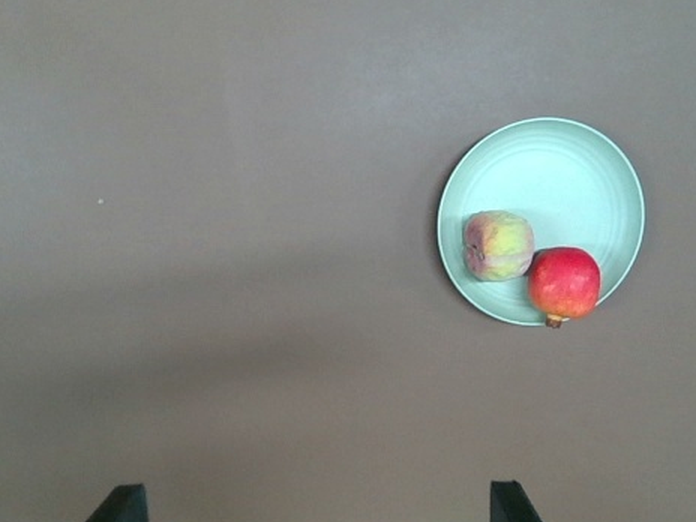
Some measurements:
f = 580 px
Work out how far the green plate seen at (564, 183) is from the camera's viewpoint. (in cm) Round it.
about 63 centimeters
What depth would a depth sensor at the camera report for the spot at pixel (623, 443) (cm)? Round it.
about 69 centimeters
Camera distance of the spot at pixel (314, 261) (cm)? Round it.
about 66 centimeters
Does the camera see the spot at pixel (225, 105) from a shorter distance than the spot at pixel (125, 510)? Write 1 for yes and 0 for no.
0
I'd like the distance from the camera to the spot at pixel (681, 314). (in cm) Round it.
about 66 centimeters
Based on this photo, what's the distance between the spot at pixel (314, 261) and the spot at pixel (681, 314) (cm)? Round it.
about 43 centimeters
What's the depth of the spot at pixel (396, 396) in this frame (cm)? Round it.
about 68 centimeters
